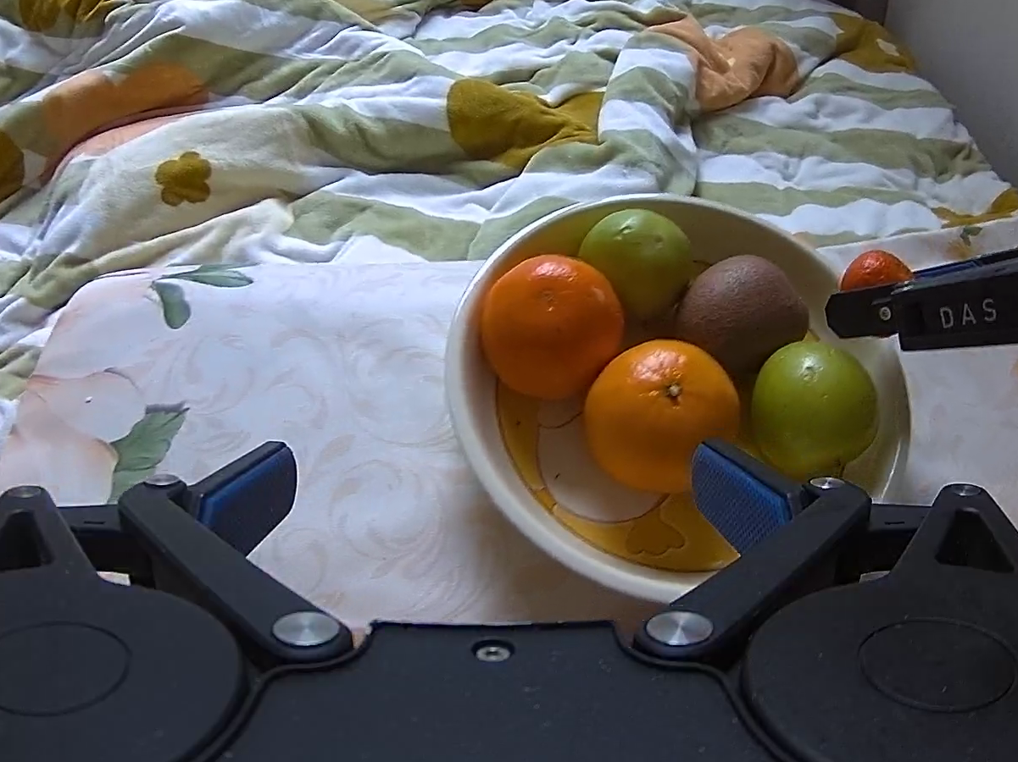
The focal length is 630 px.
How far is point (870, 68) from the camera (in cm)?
81.1
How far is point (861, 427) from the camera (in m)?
0.207
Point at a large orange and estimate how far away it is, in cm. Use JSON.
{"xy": [552, 321], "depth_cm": 23.2}
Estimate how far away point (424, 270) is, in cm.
32.8
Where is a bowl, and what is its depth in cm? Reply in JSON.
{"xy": [651, 547], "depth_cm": 21.7}
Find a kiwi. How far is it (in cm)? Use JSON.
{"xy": [740, 310], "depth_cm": 24.3}
